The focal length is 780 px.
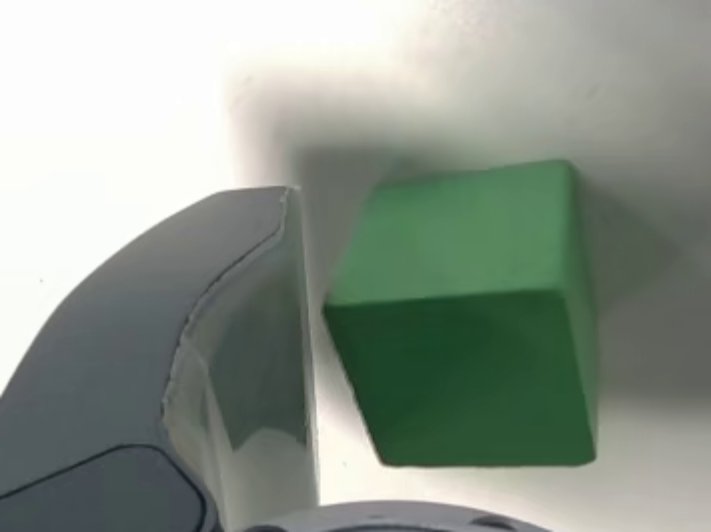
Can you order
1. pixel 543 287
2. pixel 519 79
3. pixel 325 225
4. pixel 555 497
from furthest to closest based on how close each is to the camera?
pixel 555 497 → pixel 325 225 → pixel 519 79 → pixel 543 287

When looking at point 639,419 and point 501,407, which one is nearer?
point 501,407

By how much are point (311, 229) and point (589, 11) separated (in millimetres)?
71

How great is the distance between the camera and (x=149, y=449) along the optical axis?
0.07 meters

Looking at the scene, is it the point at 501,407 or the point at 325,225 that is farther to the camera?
the point at 325,225

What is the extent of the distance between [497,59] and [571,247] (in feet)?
0.12

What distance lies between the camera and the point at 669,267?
0.16m

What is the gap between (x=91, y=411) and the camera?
7.7cm

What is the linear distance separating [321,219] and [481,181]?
3.7cm

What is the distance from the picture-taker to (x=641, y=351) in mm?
169

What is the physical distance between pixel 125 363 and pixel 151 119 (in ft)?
0.30

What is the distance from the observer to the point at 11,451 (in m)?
0.07

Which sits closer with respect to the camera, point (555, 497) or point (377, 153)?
point (377, 153)

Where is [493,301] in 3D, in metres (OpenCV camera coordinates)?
(0.020, 0.005, 0.116)

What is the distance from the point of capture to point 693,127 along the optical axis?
13.8 cm

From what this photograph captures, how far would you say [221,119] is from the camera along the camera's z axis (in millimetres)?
159

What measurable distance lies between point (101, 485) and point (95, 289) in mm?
31

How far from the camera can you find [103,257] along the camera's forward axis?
0.19 meters

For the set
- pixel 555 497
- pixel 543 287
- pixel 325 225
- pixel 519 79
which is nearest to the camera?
pixel 543 287

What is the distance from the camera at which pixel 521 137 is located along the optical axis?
0.480ft

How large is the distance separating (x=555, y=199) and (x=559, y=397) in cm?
3.3

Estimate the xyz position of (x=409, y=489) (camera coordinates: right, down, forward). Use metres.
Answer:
(0.014, 0.060, 0.213)

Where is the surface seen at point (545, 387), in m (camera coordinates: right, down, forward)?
(0.029, 0.019, 0.122)
